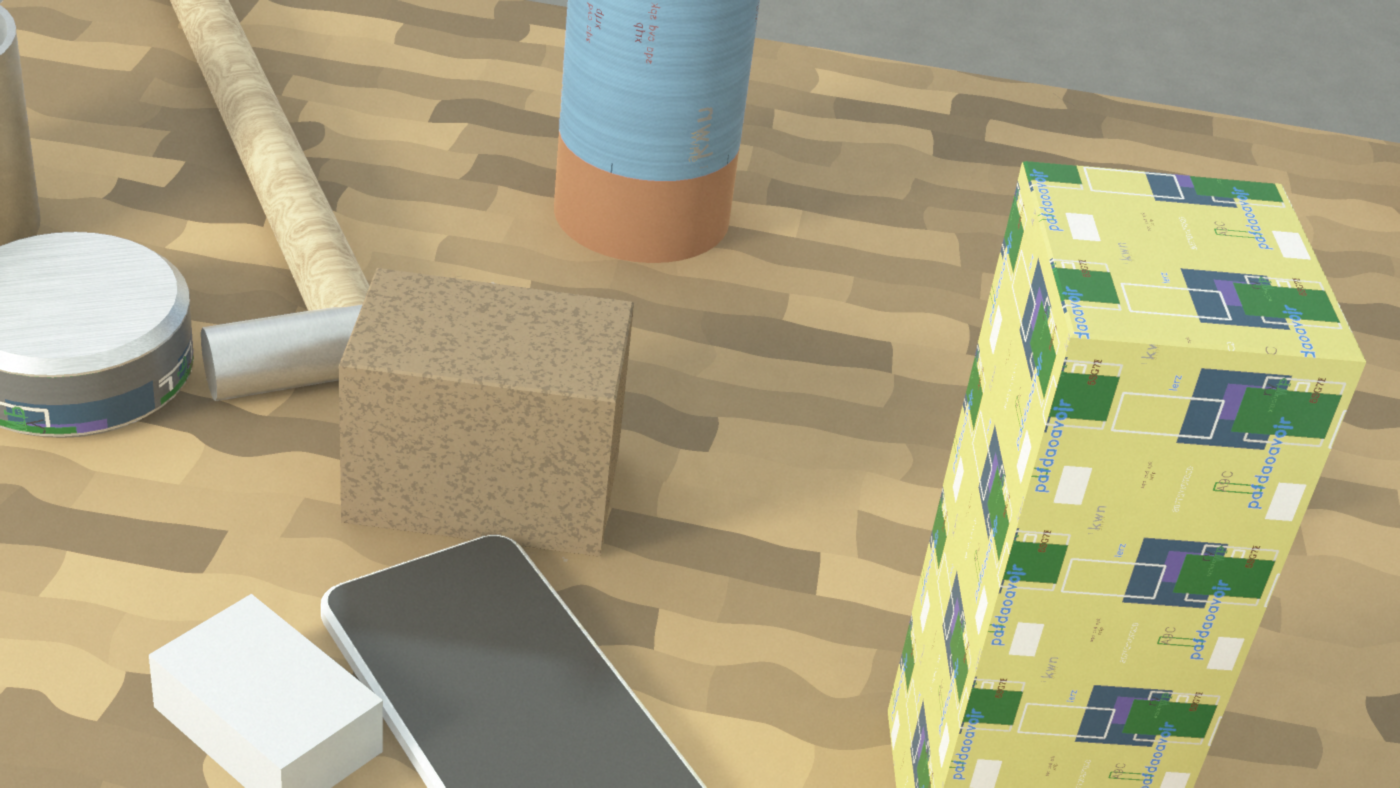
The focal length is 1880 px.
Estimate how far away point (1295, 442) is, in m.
0.431
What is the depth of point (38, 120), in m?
0.817
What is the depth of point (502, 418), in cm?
60.3
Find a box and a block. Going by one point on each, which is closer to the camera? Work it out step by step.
Box: pixel (483, 410), depth ~ 60.2 cm
Block: pixel (266, 701), depth ~ 54.2 cm
Compare the depths: 54.2 < 60.2
Closer: block
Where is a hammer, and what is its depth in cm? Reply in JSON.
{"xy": [290, 219], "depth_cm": 73.7}
